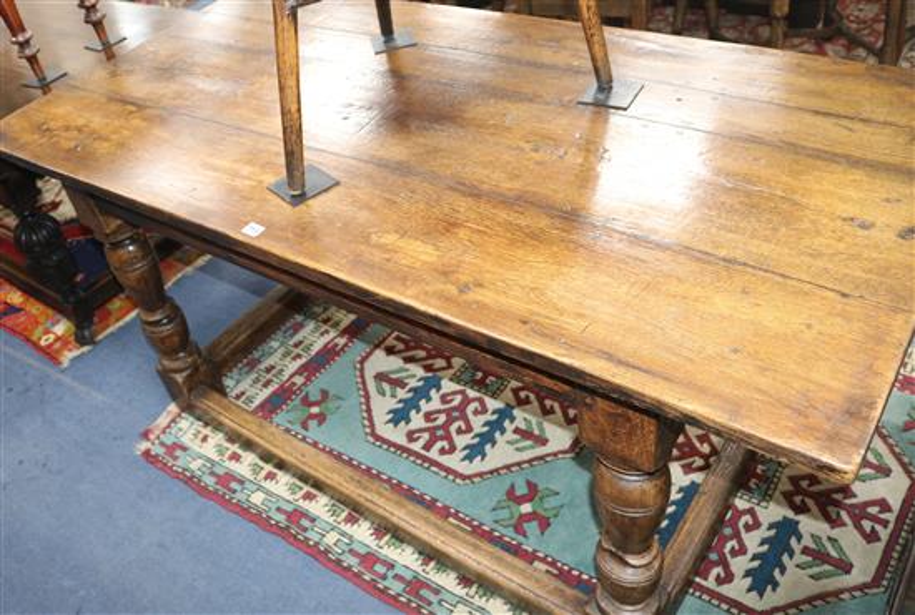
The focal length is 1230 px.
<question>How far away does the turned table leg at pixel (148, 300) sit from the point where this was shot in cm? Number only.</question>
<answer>258</answer>
